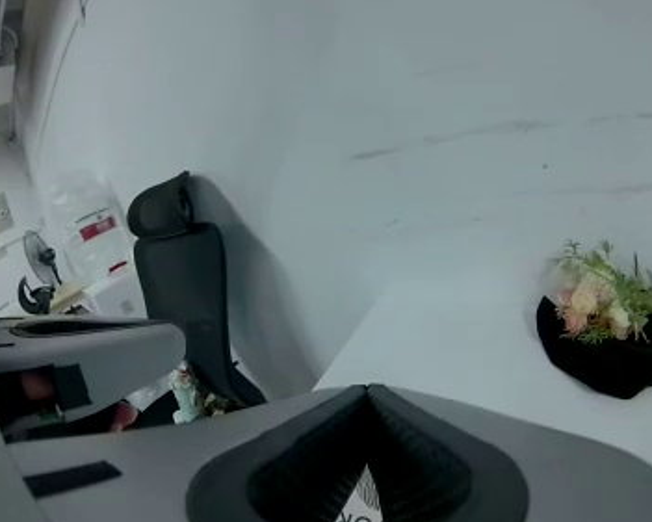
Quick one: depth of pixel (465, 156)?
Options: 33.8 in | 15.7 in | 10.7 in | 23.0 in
15.7 in
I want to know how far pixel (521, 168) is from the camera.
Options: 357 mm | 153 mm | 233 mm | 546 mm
357 mm
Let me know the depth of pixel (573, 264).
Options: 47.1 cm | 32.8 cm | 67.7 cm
32.8 cm
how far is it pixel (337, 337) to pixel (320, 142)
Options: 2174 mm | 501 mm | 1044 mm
501 mm
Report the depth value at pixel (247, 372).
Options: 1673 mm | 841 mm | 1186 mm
1186 mm
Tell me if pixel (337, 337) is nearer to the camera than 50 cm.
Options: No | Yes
No
